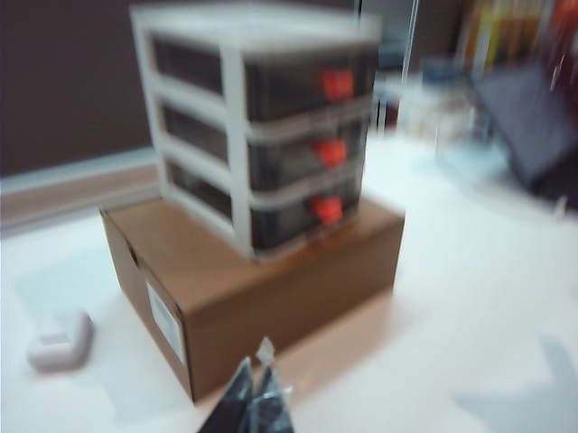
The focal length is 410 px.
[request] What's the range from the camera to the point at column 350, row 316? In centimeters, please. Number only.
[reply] 40.1
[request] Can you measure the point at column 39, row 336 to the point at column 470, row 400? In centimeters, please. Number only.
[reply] 35.2
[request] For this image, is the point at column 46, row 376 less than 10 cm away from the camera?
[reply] no
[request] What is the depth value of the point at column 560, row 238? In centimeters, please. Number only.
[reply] 53.3
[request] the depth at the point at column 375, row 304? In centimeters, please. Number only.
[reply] 41.6
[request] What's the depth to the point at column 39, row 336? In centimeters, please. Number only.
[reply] 33.8
